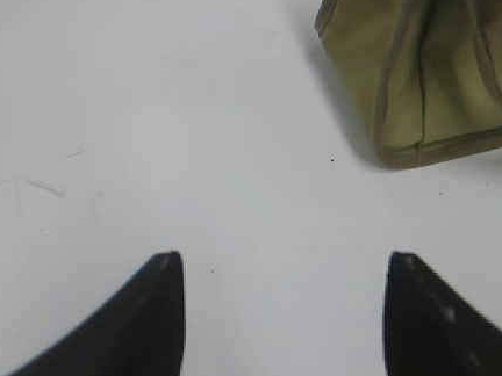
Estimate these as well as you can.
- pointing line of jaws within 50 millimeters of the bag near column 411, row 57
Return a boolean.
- false
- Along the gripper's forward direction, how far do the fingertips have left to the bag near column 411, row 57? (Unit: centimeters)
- 27.2 centimeters
